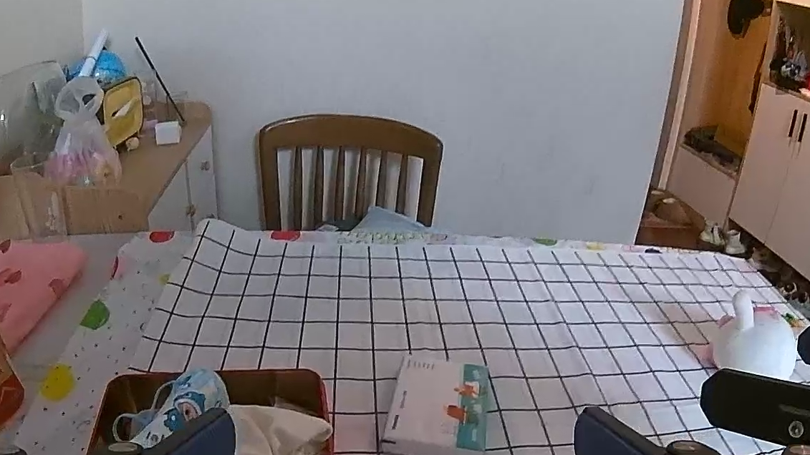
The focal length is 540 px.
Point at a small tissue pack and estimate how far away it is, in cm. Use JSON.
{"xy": [440, 409], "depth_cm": 45.4}
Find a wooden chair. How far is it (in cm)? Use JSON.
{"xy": [351, 173], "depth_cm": 132.9}
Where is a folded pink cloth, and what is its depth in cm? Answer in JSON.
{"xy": [25, 280], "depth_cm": 56.7}
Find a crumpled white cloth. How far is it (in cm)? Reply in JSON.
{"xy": [283, 452], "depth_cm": 32.3}
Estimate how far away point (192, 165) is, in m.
1.052
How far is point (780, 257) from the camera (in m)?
2.203
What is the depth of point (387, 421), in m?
0.440
